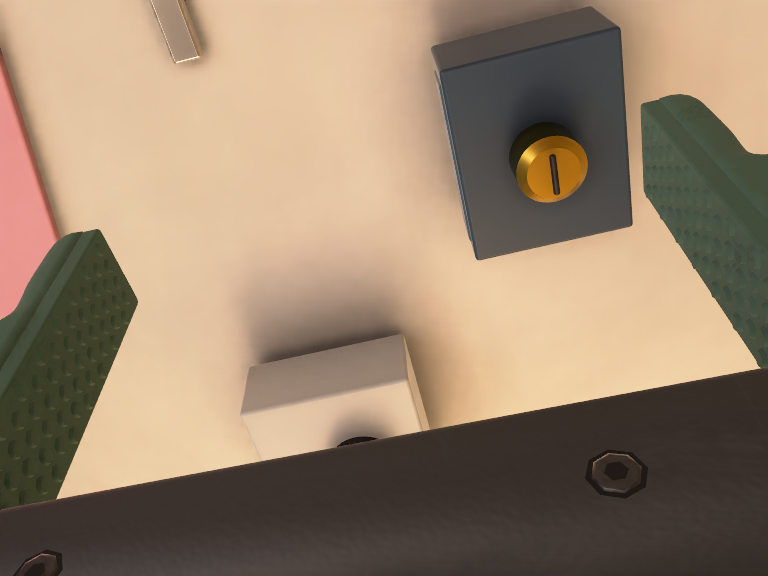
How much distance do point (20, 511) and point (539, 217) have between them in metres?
0.316

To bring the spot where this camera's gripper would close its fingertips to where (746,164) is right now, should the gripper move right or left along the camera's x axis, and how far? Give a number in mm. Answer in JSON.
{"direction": "right", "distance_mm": 58}

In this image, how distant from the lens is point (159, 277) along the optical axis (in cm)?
43.6

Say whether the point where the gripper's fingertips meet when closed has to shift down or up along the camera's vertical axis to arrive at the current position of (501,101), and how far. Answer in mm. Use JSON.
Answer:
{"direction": "up", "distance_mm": 67}

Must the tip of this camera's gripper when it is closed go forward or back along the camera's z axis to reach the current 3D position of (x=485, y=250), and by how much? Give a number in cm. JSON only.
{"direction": "forward", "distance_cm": 21.9}

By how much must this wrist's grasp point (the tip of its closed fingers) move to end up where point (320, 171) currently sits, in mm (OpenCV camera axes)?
(-32, -48, 253)

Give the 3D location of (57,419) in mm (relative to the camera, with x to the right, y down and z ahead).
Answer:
(-55, 22, 124)

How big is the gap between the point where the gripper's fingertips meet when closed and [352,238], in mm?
276

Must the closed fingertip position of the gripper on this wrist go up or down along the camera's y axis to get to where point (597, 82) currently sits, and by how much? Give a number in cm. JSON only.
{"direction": "up", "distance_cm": 7.5}

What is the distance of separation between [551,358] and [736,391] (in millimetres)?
427

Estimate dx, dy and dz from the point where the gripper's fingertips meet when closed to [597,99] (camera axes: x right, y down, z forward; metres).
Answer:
(0.099, -0.069, 0.179)

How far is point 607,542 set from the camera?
5.4cm

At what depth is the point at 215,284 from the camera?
1.445 feet

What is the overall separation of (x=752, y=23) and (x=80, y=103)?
34.5cm

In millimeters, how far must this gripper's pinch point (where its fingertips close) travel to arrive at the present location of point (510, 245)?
228

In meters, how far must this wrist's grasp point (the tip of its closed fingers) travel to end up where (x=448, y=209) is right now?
0.272

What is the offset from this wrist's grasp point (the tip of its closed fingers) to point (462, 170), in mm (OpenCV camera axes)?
(40, -39, 195)

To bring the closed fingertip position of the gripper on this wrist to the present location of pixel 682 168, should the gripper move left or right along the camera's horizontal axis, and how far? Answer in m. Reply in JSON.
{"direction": "right", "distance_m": 0.053}

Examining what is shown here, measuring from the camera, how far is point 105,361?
0.471ft

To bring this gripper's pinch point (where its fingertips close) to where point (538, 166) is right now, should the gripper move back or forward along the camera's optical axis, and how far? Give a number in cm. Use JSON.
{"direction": "forward", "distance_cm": 17.2}
